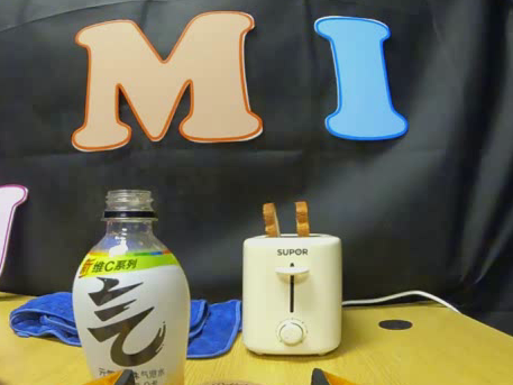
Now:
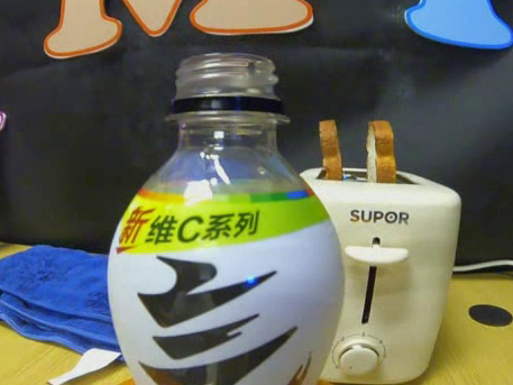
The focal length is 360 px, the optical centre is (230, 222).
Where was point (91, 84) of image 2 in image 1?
[106, 173]
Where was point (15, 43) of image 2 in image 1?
[38, 129]
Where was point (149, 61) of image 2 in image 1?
[150, 159]
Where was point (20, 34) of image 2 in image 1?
[43, 122]
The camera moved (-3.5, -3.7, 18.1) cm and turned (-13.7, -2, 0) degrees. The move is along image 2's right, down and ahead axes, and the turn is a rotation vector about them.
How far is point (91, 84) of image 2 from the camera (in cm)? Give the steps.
In image 1: (106, 173)
Lens distortion: too large to triangulate
Estimated depth ≈ 54.9 cm
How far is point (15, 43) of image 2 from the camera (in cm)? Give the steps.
In image 1: (38, 129)
Lens distortion: too large to triangulate
Estimated depth ≈ 51.9 cm
